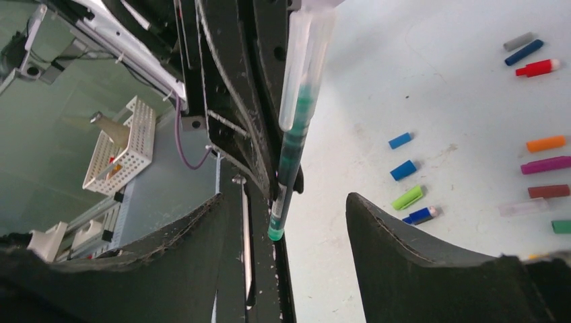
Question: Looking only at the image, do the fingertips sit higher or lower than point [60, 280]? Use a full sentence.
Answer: In the image, the fingertips appear higher than point [60, 280].

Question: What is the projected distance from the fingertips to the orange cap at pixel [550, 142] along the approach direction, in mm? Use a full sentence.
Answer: The gripper's remaining advance to be level with the orange cap at pixel [550, 142] is 129 millimetres.

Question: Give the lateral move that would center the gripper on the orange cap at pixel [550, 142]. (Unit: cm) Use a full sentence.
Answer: The TCP must translate sideways to align with the orange cap at pixel [550, 142], by 28.1 centimetres to the right.

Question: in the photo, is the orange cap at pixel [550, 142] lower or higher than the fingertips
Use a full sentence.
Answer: In the photo, the orange cap at pixel [550, 142] appears higher than the fingertips.

